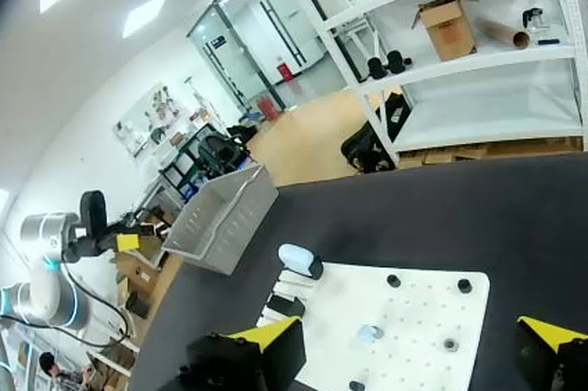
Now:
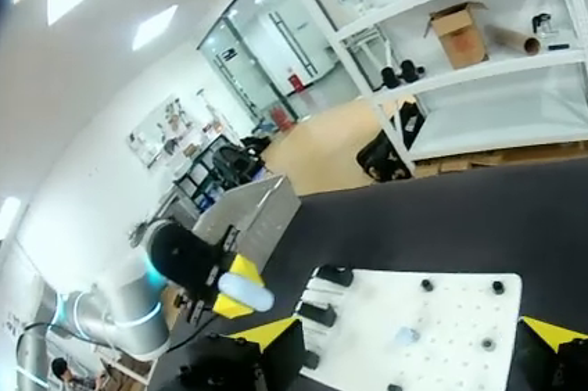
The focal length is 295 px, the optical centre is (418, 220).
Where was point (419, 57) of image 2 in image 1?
[407, 48]
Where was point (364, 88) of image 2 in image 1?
[350, 78]
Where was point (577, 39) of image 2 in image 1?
[568, 35]
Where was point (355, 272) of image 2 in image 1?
[325, 265]
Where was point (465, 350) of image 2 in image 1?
[428, 349]
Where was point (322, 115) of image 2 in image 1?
[309, 105]
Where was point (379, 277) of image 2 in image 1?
[348, 271]
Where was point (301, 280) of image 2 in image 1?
[274, 272]
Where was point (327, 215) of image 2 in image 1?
[302, 207]
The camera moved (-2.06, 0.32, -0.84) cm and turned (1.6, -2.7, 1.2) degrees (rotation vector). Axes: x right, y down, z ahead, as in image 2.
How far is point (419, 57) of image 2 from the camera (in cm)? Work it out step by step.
Match in image 1: (407, 48)
Lens distortion: too large to triangulate
Estimated depth ≈ 160.8 cm
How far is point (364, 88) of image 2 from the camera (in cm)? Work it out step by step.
Match in image 1: (350, 78)
Lens distortion: too large to triangulate
Estimated depth ≈ 143.0 cm
